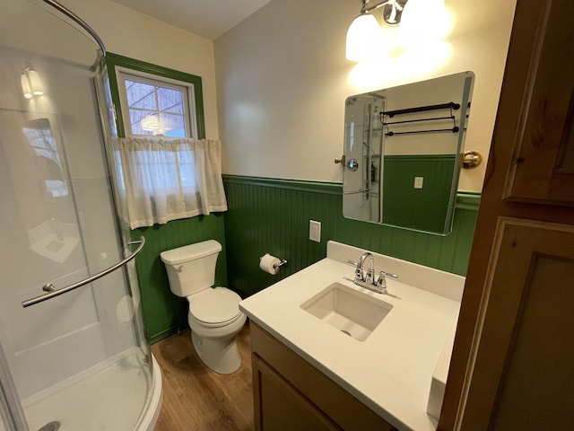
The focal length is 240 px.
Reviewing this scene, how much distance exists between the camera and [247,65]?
5.57 feet

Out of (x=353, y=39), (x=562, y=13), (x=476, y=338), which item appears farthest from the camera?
(x=353, y=39)

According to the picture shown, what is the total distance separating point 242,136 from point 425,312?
5.27 feet

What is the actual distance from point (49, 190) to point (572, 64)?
1904 millimetres

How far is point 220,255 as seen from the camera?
7.35 feet

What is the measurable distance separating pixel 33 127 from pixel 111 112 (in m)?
0.35

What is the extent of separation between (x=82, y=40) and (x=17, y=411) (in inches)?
70.0

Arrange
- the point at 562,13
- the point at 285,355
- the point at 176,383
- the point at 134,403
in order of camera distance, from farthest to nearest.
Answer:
the point at 176,383 → the point at 134,403 → the point at 285,355 → the point at 562,13

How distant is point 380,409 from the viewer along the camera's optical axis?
61cm

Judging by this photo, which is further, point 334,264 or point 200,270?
point 200,270

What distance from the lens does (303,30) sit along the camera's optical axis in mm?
1330

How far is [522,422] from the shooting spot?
44 cm

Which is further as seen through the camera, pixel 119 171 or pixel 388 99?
pixel 119 171

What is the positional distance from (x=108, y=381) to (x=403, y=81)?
230 centimetres

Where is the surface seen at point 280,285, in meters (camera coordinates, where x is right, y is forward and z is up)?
(-0.03, 1.13, -0.33)

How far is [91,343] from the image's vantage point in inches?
61.3

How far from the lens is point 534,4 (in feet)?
1.14

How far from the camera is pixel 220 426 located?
53.4 inches

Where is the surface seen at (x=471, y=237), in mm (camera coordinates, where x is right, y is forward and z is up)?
(720, 943, -86)

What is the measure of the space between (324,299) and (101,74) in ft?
5.57

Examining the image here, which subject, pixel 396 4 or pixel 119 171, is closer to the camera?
pixel 396 4

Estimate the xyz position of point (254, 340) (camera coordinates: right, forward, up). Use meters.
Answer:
(-0.14, 1.00, -0.52)

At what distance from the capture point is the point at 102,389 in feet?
4.73
